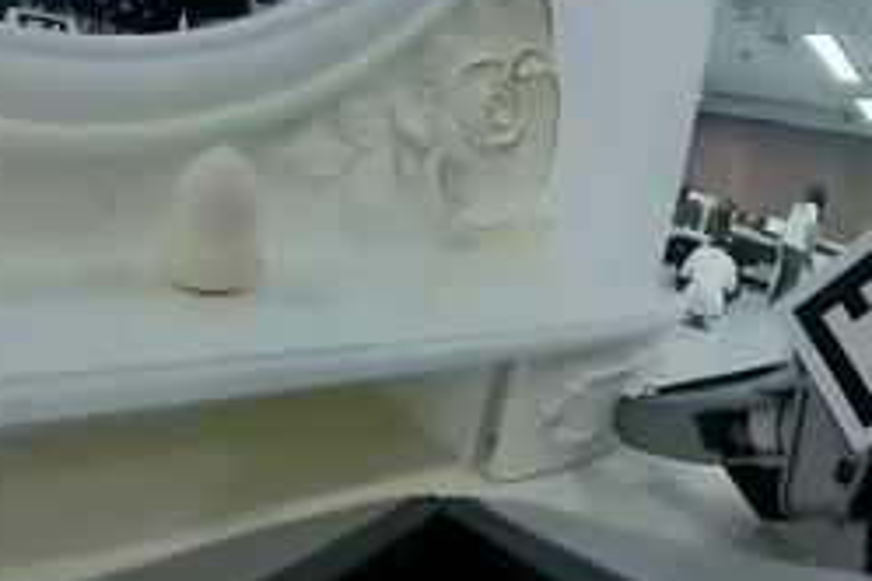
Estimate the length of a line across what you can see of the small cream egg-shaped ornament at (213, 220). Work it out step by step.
Real size ≈ 3.9 cm
Edges: (162, 220), (260, 220)
Size in pixels = 260 - 162 = 98 px
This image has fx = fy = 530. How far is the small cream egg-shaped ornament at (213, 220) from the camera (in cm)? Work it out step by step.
Depth = focal length × real size / size in pixels = 530 × 3.9 / 98 = 21.1 cm
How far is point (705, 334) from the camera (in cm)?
353.7
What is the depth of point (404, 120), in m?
0.30
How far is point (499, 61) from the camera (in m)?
0.33
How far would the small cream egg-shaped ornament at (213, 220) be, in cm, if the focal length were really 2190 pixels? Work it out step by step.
Depth = focal length × real size / size in pixels = 2190 × 3.9 / 98 = 87.2 cm
